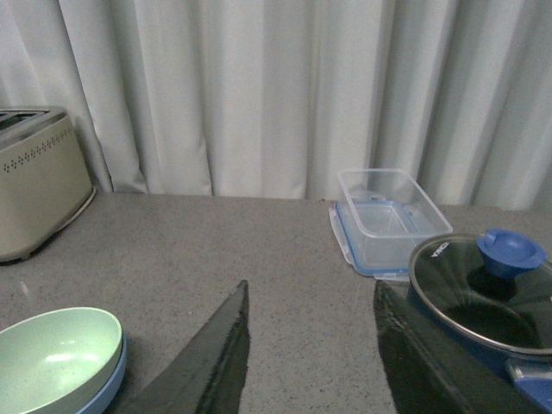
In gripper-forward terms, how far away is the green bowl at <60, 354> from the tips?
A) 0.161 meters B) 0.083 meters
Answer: A)
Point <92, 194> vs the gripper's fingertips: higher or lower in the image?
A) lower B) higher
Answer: B)
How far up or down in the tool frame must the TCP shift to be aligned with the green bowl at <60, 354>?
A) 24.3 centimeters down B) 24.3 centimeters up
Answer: A)
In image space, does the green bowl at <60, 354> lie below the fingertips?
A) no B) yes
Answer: B)
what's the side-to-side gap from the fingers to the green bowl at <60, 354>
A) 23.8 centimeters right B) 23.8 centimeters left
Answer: B)
